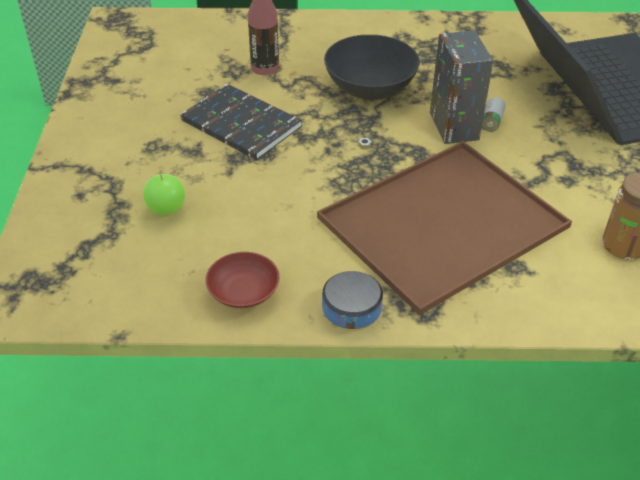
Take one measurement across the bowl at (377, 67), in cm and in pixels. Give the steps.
Actual size: about 17.1 cm
Opposite edges: (326, 67), (418, 67)
Size in the image = 418 - 326 = 92 px
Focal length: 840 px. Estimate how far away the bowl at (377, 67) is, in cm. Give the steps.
Depth = focal length * actual size / size in the image = 840 * 17.1 / 92 = 156.1 cm
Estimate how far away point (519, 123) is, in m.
1.508
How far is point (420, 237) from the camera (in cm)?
129.3
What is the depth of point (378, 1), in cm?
352.9
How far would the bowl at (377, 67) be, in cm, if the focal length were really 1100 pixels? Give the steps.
Depth = focal length * actual size / size in the image = 1100 * 17.1 / 92 = 204.5 cm
